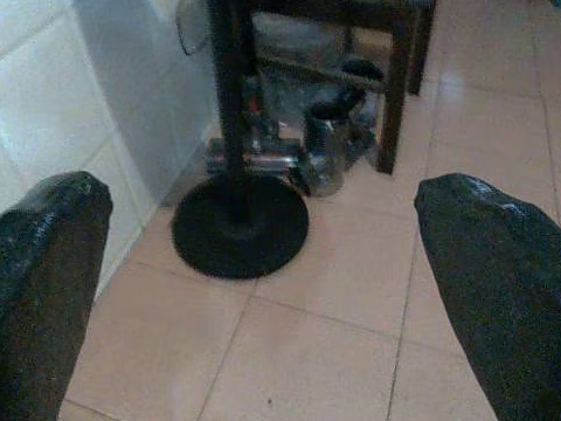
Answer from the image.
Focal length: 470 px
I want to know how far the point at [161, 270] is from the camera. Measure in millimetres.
942 mm
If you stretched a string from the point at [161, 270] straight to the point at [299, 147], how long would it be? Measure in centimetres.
39.8 cm
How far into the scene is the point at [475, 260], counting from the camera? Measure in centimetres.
8.2 cm
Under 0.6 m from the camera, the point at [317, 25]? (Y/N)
N
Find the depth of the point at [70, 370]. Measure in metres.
0.085 m
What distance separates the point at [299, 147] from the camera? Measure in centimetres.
105.9 cm
